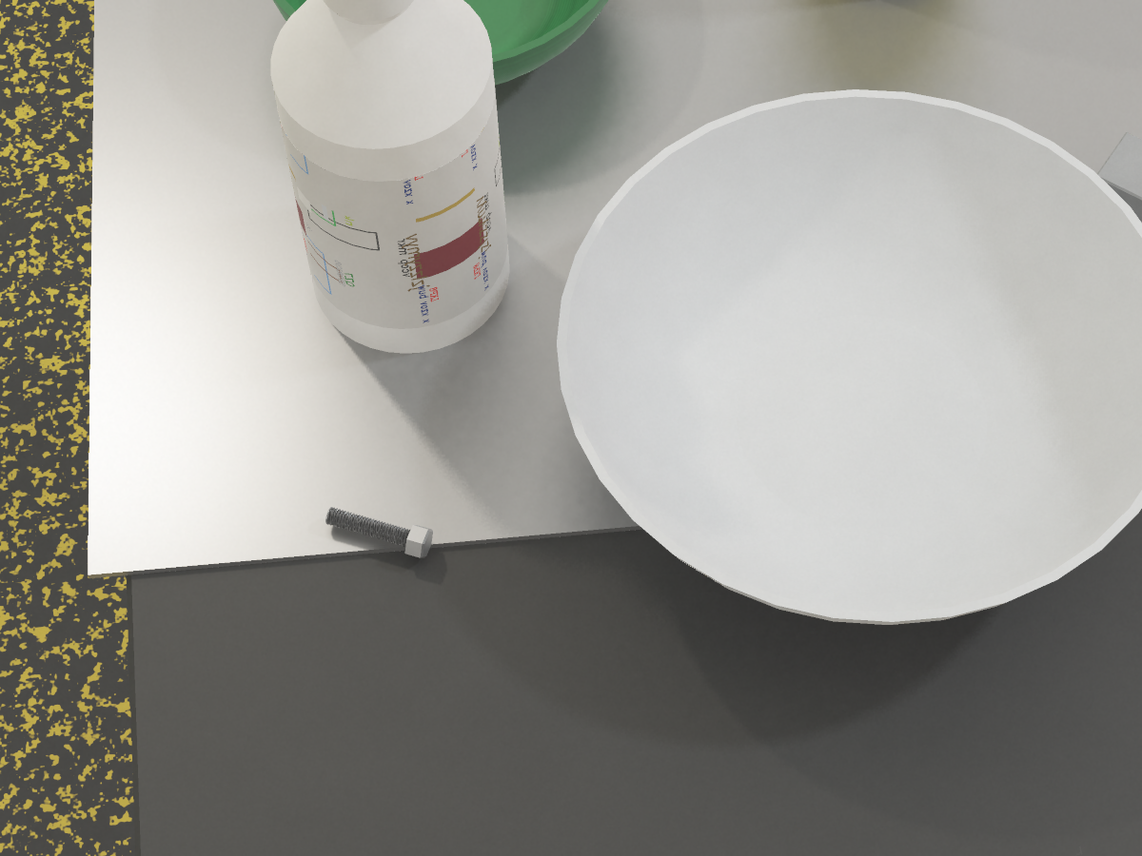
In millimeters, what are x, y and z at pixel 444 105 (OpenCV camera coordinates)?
(-37, -95, 764)

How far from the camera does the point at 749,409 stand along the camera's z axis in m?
0.839

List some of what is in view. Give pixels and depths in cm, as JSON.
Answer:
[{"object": "bowl", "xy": [863, 356], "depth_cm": 84.9}]

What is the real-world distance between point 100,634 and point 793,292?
1.092 m

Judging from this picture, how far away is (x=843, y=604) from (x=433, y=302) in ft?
0.550

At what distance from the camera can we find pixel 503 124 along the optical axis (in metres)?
0.907

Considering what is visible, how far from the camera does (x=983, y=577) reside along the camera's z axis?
78.6 centimetres

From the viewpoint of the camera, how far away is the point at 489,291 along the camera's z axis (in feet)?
2.801

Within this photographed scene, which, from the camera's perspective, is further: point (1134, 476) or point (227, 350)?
point (227, 350)

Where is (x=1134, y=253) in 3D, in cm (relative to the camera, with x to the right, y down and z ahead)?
(17.8, -5.5, 81.6)

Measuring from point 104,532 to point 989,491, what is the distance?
0.926 feet

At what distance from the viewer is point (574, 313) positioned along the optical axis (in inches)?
31.77

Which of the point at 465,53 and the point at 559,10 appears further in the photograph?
the point at 559,10

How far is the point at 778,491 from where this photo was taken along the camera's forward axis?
823mm

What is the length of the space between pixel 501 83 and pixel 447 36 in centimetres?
13.1

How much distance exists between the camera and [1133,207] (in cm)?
86.2

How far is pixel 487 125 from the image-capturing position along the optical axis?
31.04 inches

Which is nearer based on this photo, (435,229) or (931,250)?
(435,229)
